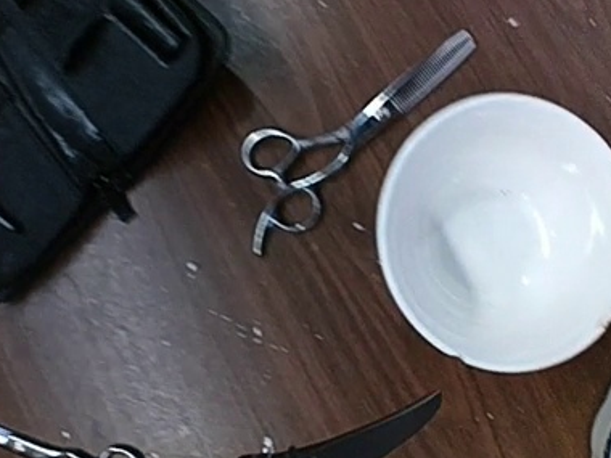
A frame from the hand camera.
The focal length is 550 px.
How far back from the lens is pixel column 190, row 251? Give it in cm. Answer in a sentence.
The camera sees pixel column 190, row 251 at a depth of 28.8 cm.
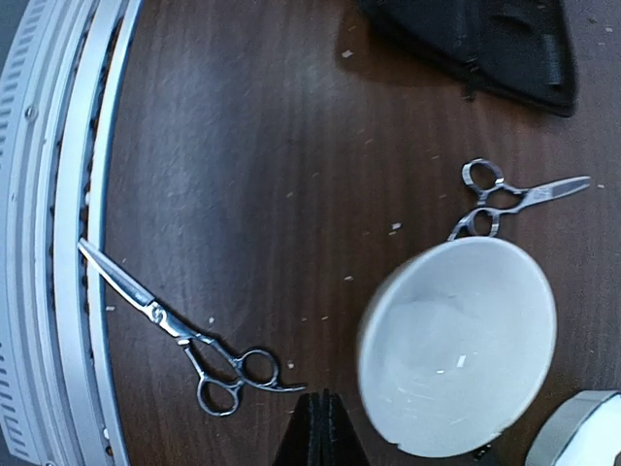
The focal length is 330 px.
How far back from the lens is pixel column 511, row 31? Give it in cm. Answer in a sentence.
The camera sees pixel column 511, row 31 at a depth of 21.1 cm.
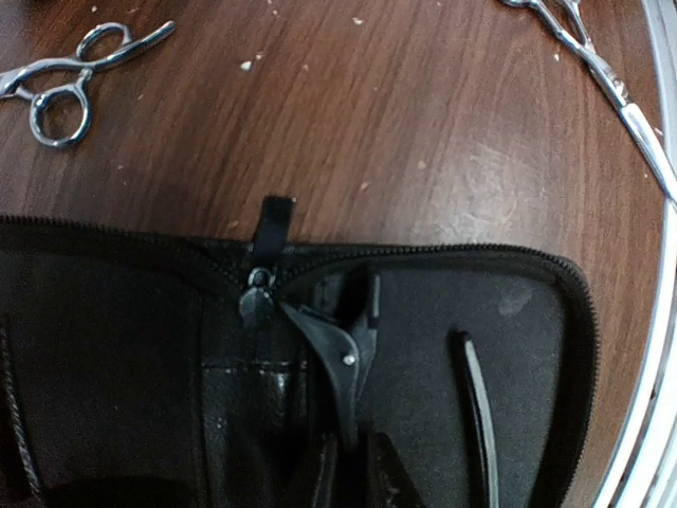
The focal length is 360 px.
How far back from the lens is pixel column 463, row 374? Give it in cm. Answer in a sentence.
The camera sees pixel column 463, row 374 at a depth of 9.5 cm.
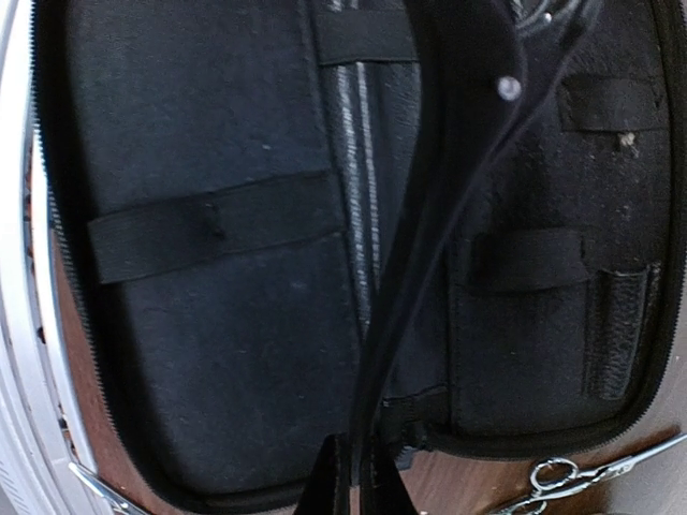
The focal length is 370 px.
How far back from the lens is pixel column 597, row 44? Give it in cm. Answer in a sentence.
The camera sees pixel column 597, row 44 at a depth of 8.3 cm.
